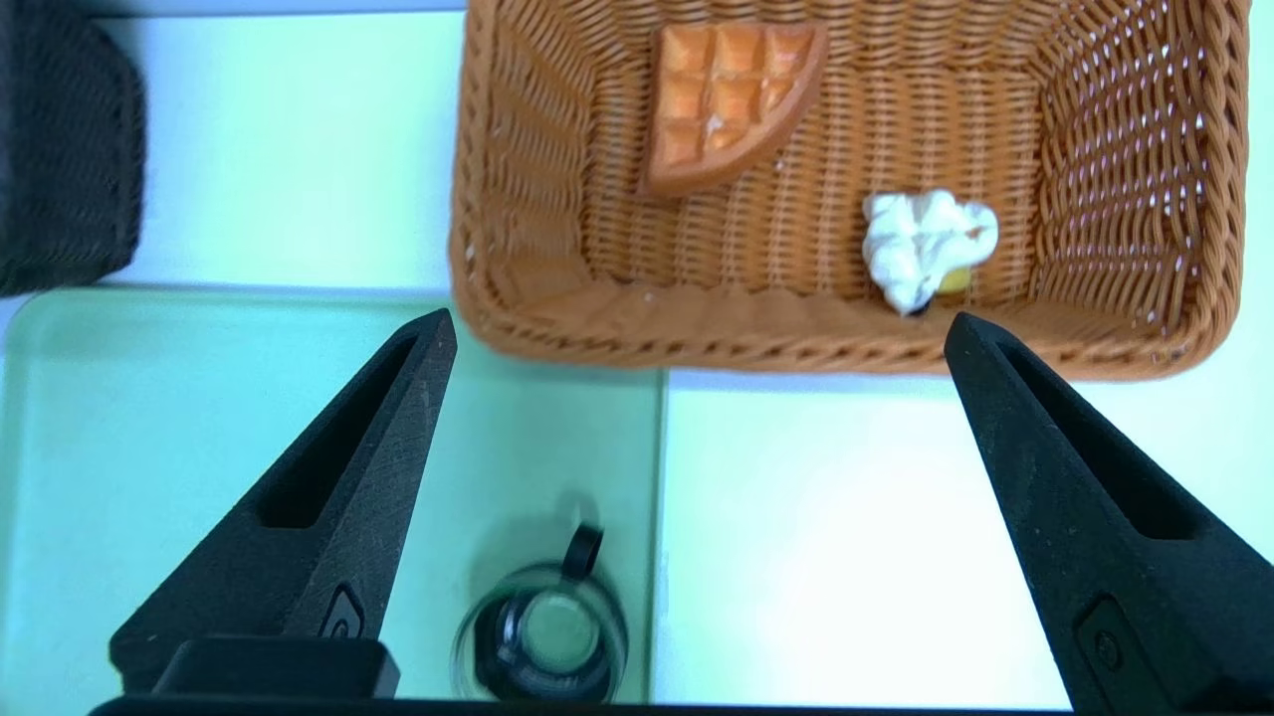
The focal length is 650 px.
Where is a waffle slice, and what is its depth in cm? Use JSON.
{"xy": [727, 100], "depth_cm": 29.3}
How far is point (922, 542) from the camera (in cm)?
32.0
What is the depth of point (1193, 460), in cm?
30.9
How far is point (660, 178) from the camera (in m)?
0.296
